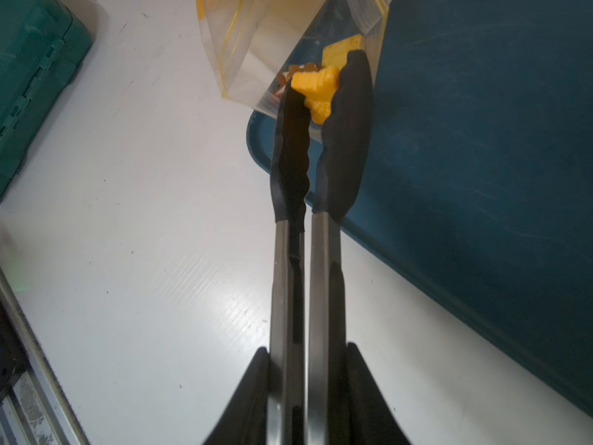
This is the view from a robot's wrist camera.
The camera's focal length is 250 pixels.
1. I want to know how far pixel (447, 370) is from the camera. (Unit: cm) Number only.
16.4
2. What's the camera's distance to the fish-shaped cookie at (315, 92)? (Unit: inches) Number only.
4.7
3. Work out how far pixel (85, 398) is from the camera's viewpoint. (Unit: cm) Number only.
23.9
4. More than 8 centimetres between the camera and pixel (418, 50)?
yes
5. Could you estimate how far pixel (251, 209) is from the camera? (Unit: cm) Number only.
21.9
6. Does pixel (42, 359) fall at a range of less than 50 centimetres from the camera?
yes
